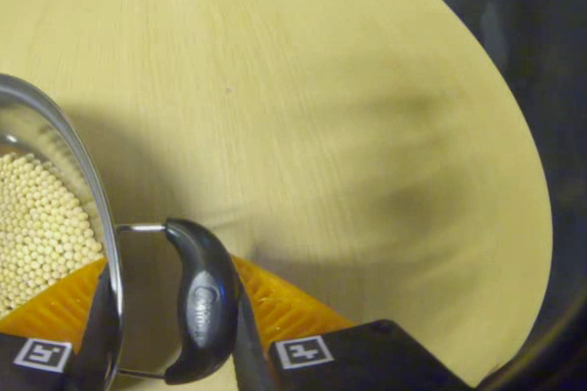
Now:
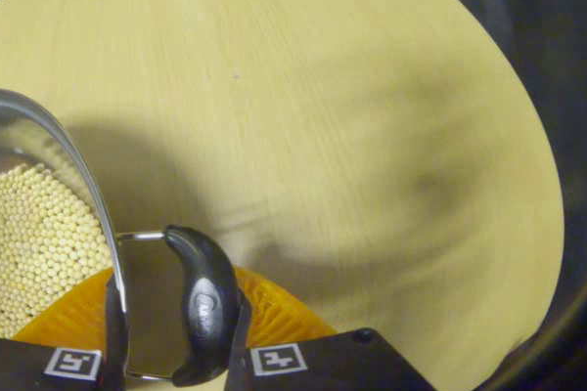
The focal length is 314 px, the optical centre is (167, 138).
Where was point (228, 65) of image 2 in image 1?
[220, 77]
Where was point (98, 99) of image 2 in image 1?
[73, 102]
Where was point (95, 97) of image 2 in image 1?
[70, 100]
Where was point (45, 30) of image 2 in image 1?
[26, 24]
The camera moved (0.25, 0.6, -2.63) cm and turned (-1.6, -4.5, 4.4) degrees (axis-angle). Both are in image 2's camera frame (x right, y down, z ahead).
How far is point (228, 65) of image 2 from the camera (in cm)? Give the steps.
In image 1: (220, 77)
Lens distortion: too large to triangulate
Depth by eye ≈ 25.4 cm
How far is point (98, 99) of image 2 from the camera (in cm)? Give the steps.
In image 1: (73, 102)
Lens distortion: too large to triangulate
Depth by eye ≈ 28.5 cm
